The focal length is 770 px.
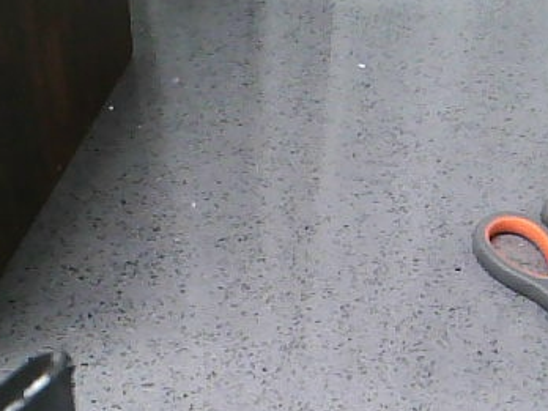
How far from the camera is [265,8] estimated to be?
547 millimetres

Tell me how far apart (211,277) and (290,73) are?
0.588ft

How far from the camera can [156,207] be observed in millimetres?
391

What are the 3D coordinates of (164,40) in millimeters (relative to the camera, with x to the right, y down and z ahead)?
(-71, -108, 511)

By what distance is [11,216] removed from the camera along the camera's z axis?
35.3 centimetres

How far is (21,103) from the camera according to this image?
1.128 feet

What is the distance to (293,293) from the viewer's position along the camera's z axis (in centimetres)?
35.2

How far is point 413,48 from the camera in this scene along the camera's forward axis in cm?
51.6

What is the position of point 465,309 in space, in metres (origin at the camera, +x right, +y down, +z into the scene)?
(0.087, 0.048, 0.347)

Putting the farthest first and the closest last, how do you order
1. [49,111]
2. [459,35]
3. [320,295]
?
[459,35], [49,111], [320,295]

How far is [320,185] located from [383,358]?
114 mm

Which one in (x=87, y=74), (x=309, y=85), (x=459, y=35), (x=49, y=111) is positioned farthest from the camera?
(x=459, y=35)

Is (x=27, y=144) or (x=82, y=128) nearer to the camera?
(x=27, y=144)

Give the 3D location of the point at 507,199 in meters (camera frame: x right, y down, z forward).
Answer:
(0.125, -0.003, 0.404)

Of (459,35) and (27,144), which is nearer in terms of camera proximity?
(27,144)

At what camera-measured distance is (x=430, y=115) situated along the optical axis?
0.458 meters

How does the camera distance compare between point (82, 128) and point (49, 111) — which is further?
point (82, 128)

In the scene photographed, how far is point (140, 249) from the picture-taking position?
0.370 metres

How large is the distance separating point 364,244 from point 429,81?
15.7 centimetres

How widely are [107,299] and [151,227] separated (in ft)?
0.157

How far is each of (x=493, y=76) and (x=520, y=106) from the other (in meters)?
0.035

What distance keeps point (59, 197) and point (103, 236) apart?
37mm

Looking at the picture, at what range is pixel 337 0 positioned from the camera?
0.561m
